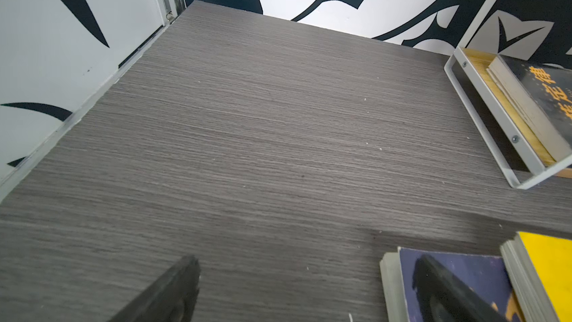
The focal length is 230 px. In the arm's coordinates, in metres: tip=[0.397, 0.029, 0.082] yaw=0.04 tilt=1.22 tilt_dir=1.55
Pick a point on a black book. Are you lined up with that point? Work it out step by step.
Black book: at (563, 101)
Going straight down, the gripper lands at: (286, 303)
Offset right in the image ~ 0.292 m
Offset up in the image ~ 0.167 m
Image right, in the arm's axes = (cos(yaw), sin(yaw)) = (cos(0.04), sin(0.04)) = (0.999, 0.040)
Image up, in the arm's axes = (-sin(yaw), cos(yaw)) = (-0.040, 0.999)
Move = offset right * image right + offset up * image up = 0.292 * (0.999, 0.040) + 0.167 * (-0.040, 0.999) = (0.285, 0.179) m
Target = tip + move = (0.397, 0.029) + (0.285, 0.179) = (0.682, 0.208) m
Distance to move = sqrt(0.285**2 + 0.179**2) = 0.337 m
Lined up (within 0.02 m)? 0.337 >= 0.02, so no
